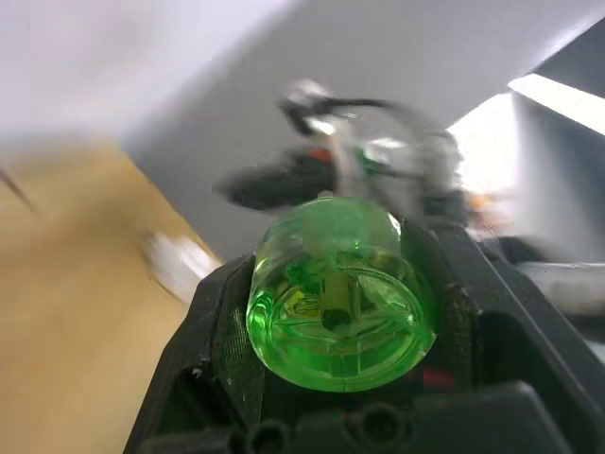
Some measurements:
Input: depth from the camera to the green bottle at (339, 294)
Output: 3.5in from the camera.
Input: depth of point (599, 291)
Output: 12.9in from the camera.
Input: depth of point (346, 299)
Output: 3.5in from the camera.
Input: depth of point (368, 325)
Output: 3.6in from the camera.
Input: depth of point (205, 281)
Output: 3.6in from the camera.
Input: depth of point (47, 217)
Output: 13.0in from the camera.
